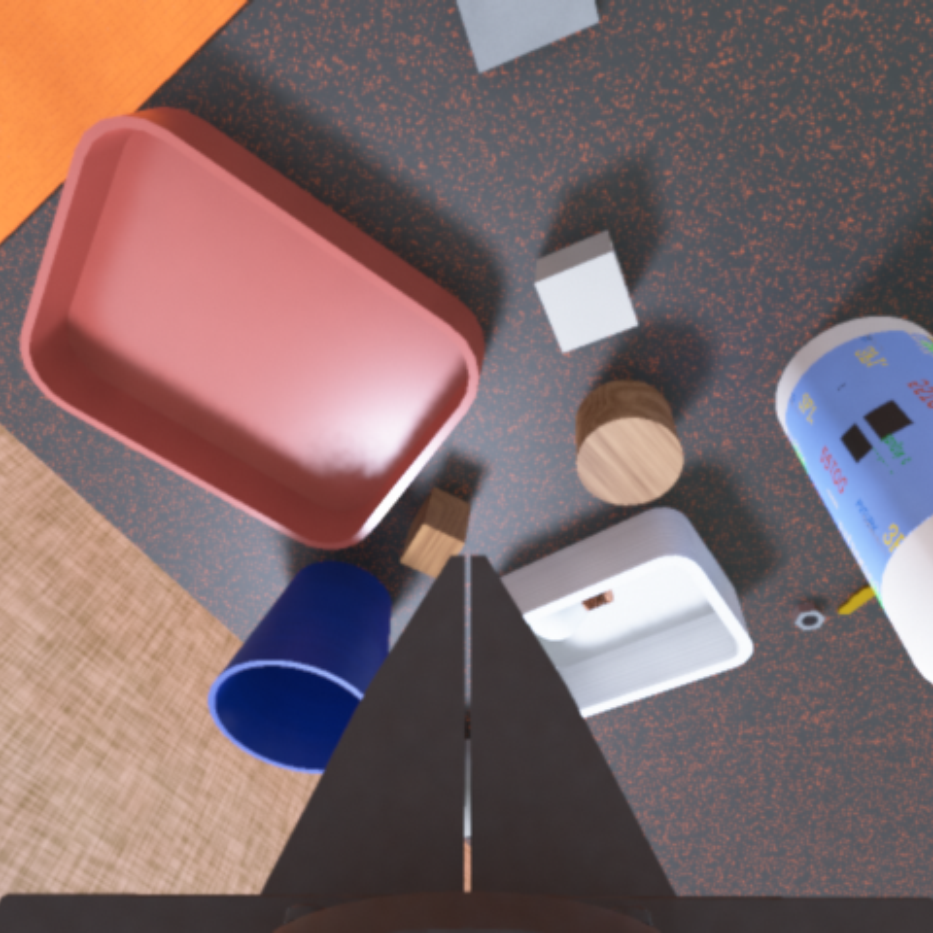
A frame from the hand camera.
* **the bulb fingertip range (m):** 0.217
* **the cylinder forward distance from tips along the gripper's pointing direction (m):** 0.129
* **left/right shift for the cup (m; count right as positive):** -0.072
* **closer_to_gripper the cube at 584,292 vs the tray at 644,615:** cube
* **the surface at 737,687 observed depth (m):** 0.392
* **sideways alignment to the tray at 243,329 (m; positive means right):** -0.100
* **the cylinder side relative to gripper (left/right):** right
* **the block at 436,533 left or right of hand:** left
